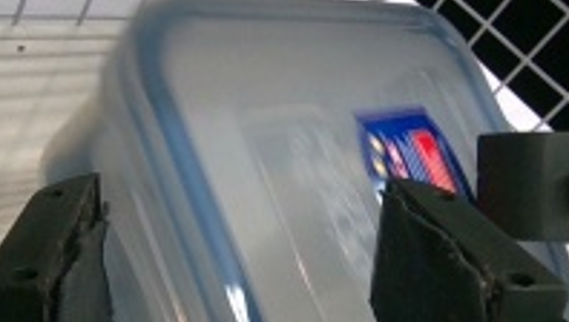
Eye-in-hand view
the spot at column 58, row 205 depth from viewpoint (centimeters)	8.6
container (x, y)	column 251, row 280
